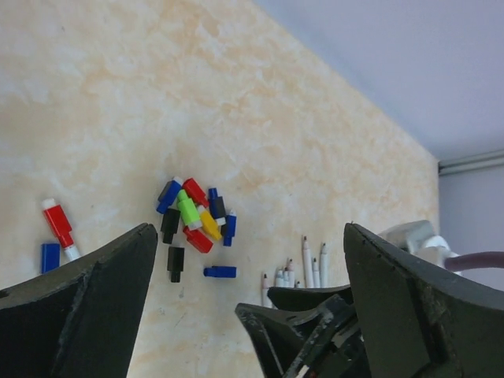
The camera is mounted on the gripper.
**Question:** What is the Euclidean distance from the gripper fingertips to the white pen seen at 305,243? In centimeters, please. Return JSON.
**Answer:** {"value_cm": 31.7}

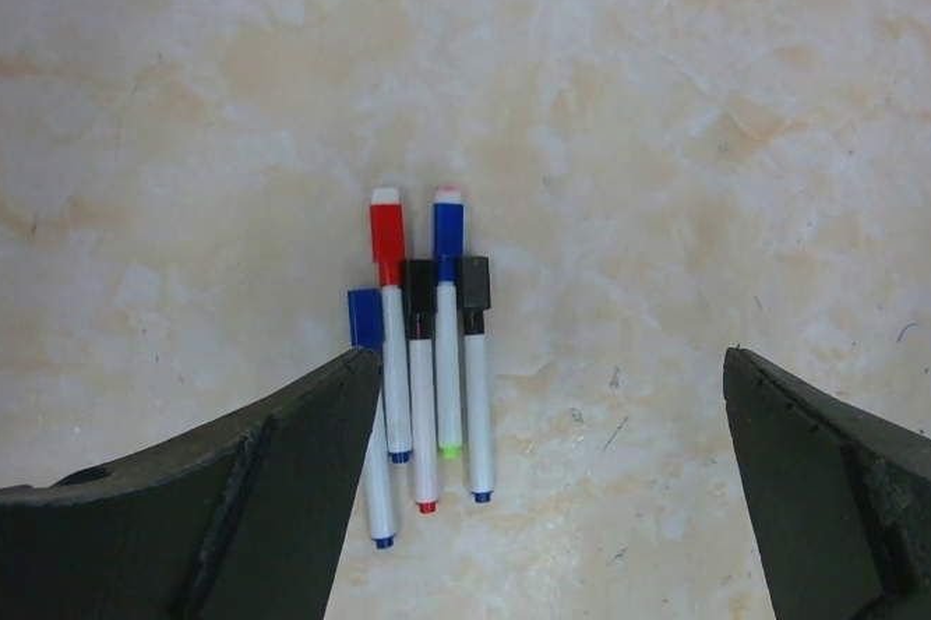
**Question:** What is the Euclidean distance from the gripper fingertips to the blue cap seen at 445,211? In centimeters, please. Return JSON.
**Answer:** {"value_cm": 12.4}

